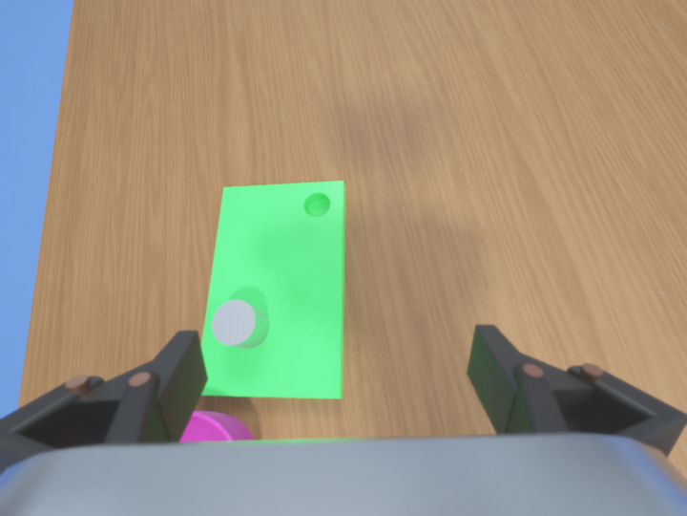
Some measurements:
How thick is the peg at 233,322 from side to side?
33 millimetres
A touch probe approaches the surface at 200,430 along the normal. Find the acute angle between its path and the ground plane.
90 deg
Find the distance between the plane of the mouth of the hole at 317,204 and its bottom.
13 millimetres
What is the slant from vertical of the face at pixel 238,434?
5 deg
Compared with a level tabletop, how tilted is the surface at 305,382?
0 deg
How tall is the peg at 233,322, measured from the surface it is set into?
31 millimetres
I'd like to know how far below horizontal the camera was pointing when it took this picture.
70 deg
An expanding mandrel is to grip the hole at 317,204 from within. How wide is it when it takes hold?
24 millimetres
